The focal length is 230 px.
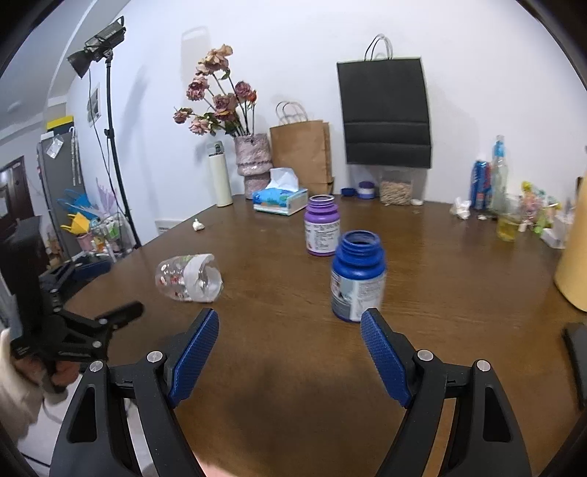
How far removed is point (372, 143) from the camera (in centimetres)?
53.9

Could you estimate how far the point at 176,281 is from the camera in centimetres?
28.6

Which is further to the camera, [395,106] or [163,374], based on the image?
[395,106]

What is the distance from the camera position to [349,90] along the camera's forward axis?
49.6cm

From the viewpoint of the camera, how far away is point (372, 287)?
0.732ft

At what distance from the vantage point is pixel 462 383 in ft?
0.175

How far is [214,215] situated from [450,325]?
0.675m

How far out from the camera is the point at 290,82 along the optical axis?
0.631 m

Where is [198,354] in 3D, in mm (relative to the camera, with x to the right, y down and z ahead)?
(-39, 45, 83)

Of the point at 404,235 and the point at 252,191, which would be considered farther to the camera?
the point at 252,191

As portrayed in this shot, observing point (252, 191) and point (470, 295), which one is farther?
point (252, 191)

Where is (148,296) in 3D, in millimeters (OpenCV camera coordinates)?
(-246, 83, 331)

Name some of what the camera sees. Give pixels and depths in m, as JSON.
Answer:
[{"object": "open blue jar", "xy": [357, 275], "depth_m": 0.220}, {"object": "tissue box", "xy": [280, 200], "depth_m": 0.589}, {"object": "purple jar", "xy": [322, 229], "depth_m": 0.369}]

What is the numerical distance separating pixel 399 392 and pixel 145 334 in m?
0.315

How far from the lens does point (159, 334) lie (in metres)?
0.254

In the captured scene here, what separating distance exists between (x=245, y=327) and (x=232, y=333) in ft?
0.061

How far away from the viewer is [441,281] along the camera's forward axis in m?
0.289

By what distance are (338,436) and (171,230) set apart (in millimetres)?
659
